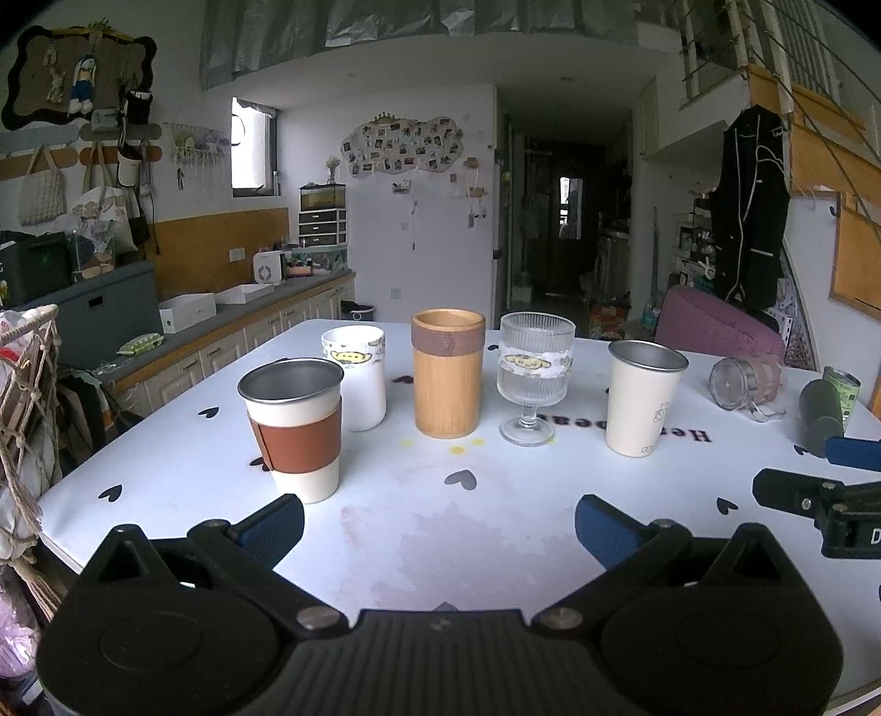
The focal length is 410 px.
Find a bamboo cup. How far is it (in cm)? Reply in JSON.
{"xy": [447, 372], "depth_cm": 37.8}
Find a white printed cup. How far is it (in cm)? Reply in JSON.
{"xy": [357, 374], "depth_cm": 38.4}
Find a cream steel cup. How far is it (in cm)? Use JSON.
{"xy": [641, 402], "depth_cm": 34.6}
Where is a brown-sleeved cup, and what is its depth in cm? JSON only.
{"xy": [295, 426], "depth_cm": 27.3}
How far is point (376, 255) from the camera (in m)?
2.91
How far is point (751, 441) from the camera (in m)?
0.39
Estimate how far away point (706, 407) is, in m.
0.47
